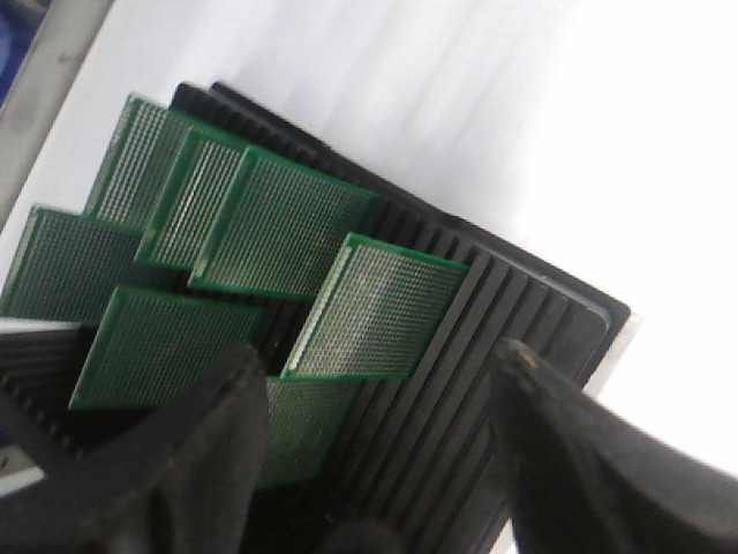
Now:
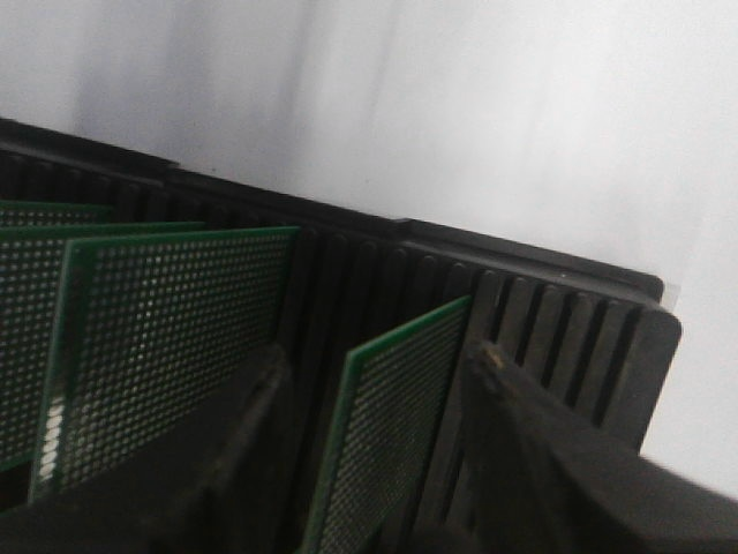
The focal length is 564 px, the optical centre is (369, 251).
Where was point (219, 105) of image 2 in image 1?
[365, 116]
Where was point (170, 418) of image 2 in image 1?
[269, 268]
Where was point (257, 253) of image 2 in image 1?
[346, 199]
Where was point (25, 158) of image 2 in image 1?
[248, 119]
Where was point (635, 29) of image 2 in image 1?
[658, 124]
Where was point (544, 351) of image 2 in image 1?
[505, 315]
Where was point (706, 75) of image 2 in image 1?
[705, 169]
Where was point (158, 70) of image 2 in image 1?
[337, 87]
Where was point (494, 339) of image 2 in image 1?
[475, 298]
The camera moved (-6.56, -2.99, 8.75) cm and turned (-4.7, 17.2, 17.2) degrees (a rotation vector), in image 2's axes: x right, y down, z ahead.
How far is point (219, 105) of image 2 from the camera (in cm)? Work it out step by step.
In image 1: (365, 116)
Lens distortion: small
Without the rotation = (365, 116) rotated by (4.7, -17.2, -17.2) degrees = (139, 91)
Shift in x = 139 − 219 = -80 px
Pixels from centre = 139 − 369 = -230 px
Depth = (focal length × move right − pixels from centre × move ahead) ÷ shift = (564 × (-6.56) − (-230) × 8.75) ÷ (-80) = (-3699.84 − (-2012.5)) ÷ (-80) = -1687.34 ÷ (-80) = 21.1 cm
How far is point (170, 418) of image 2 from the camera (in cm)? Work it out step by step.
In image 1: (269, 268)
Lens distortion: small
Without the rotation = (269, 268) rotated by (4.7, -17.2, -17.2) degrees = (85, 280)
Shift in y = 280 − 418 = -138 px
Pixels from centre = 280 − 251 = 29 px
Depth = (focal length × move down − pixels from centre × move ahead) ÷ shift = (564 × (-2.99) − 29 × 8.75) ÷ (-138) = (-1686.36 − 253.75) ÷ (-138) = -1940.11 ÷ (-138) = 14.1 cm
